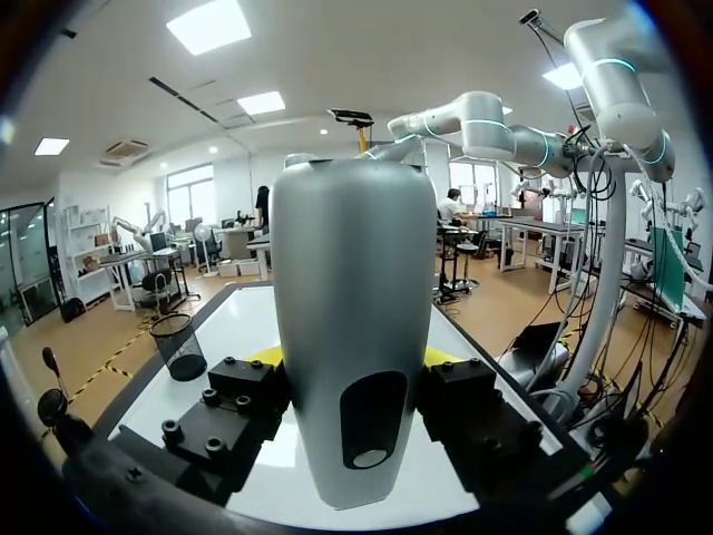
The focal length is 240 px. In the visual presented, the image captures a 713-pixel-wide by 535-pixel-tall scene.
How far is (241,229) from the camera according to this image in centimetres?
385.4

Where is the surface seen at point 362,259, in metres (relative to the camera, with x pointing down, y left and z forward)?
(0.000, -0.002, 0.065)

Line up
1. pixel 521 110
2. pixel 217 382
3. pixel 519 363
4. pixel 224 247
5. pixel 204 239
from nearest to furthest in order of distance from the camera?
pixel 217 382, pixel 519 363, pixel 521 110, pixel 204 239, pixel 224 247

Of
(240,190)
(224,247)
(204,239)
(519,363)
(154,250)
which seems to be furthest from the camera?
(240,190)

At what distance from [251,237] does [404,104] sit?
11.620ft

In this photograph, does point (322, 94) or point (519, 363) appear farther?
point (322, 94)

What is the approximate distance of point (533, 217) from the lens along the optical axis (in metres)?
4.531

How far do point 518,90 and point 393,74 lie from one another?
1821mm

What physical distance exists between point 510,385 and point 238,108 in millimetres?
3868

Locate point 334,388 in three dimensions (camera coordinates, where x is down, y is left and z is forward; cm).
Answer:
(4.4, 0.7, 7.2)

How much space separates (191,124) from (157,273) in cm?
280.5

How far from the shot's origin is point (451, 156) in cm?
498.1

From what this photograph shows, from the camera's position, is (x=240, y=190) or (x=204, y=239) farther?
(x=240, y=190)

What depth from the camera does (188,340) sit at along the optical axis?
12.04 inches

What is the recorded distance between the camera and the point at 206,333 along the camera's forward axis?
1.483 feet

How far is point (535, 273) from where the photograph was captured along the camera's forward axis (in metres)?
2.744

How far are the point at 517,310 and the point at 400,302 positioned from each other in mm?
2418

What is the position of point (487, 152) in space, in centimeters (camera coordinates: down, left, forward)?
(-26.6, -32.4, 46.7)

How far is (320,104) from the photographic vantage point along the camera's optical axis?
3.007m

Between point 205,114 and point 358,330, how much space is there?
3865 mm

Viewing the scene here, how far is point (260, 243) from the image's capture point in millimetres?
1777

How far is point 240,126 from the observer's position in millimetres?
3243

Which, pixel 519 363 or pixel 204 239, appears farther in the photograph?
pixel 204 239
